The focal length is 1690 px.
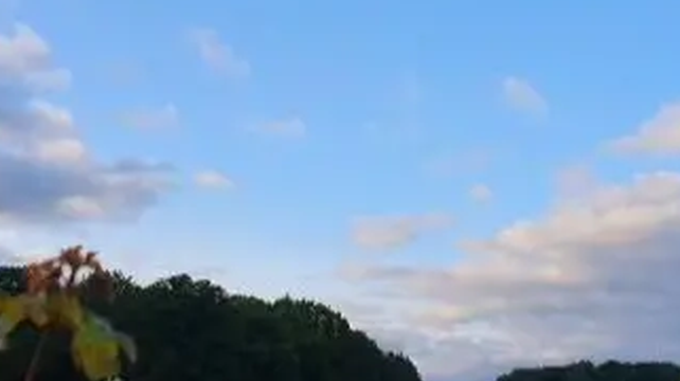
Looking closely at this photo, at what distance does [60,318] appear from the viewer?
174 cm

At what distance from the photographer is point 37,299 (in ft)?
5.71

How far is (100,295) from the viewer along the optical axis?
176cm

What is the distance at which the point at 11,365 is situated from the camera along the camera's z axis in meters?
4.25

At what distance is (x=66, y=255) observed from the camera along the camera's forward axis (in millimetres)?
1767
